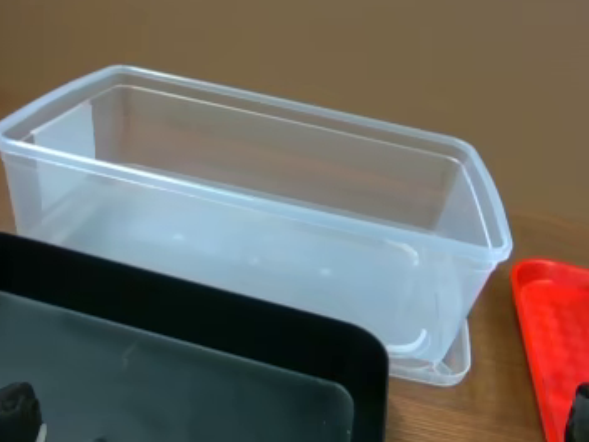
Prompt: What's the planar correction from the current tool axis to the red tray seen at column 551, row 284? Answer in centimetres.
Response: Right: 21.2 cm and down: 18.6 cm

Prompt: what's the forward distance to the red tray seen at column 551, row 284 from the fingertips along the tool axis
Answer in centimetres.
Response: 33.0 cm

